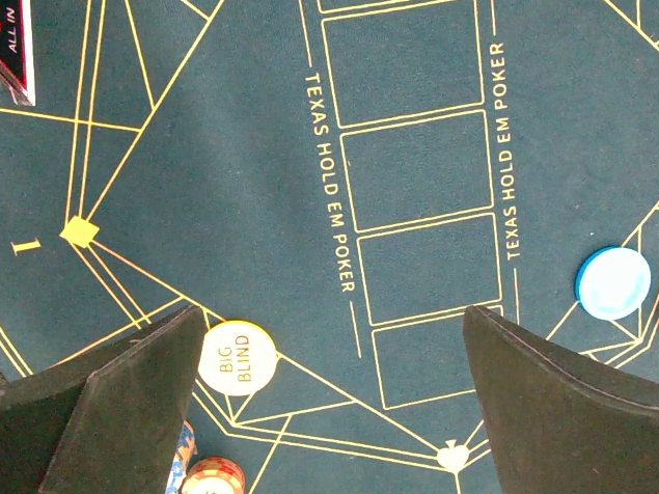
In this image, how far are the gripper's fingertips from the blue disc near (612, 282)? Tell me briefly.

That's about 232 mm.

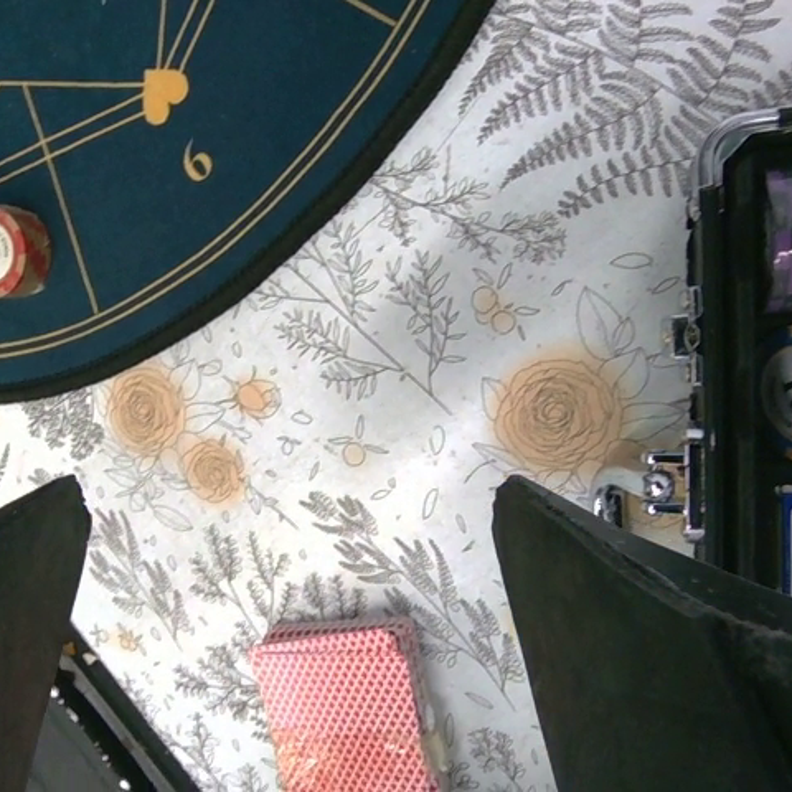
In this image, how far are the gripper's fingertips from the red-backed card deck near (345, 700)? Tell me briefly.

That's about 157 mm.

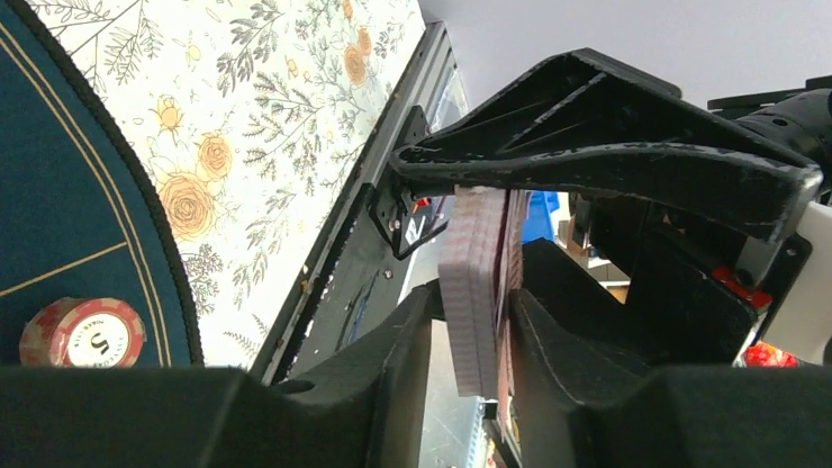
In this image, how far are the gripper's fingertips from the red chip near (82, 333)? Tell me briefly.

That's about 182 mm.

